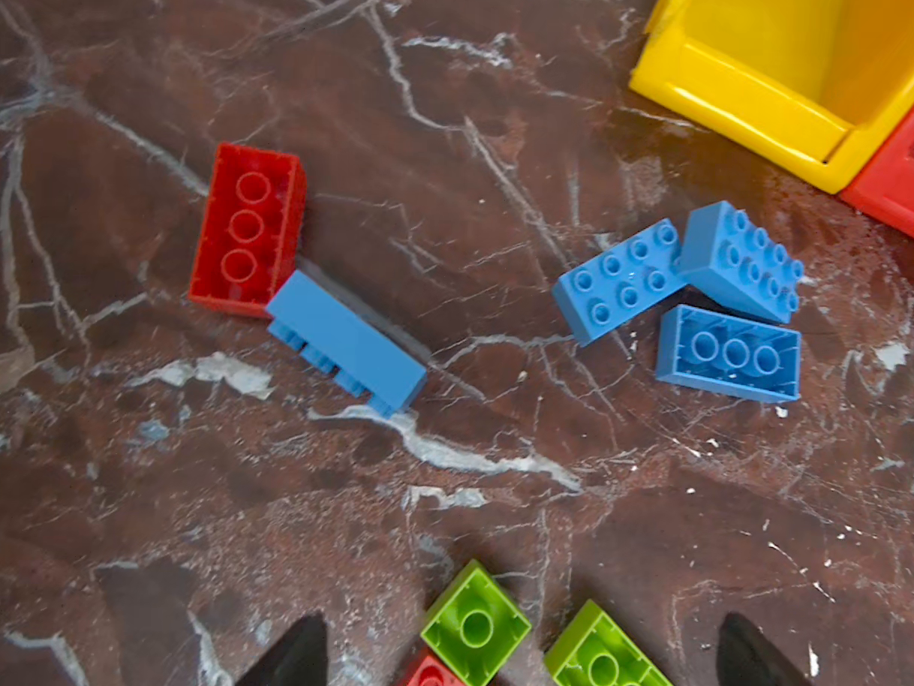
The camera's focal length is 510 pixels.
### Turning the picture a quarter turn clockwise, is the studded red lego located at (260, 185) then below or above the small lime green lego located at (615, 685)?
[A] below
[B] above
B

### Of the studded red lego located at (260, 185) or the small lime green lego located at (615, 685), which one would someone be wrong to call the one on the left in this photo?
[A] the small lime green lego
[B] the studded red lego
A

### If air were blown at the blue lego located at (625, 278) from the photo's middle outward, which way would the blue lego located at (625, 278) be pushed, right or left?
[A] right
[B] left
A

